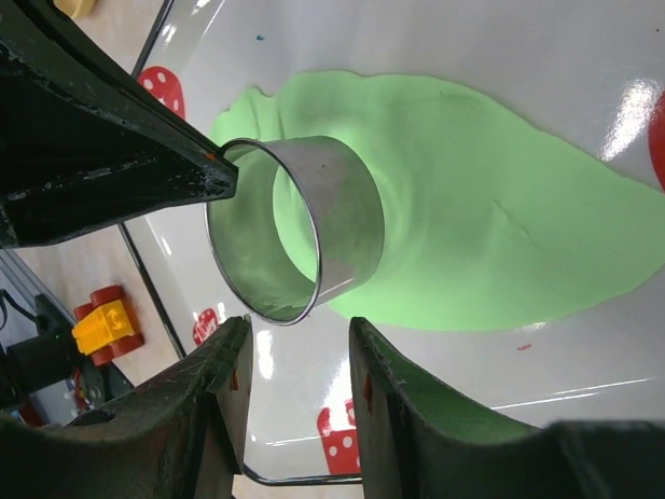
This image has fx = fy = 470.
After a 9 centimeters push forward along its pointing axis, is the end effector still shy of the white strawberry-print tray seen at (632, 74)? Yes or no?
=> no
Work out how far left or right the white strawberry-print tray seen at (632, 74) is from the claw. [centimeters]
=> In the left-right direction, the white strawberry-print tray seen at (632, 74) is displaced from the claw by 9.3 centimeters to the right.
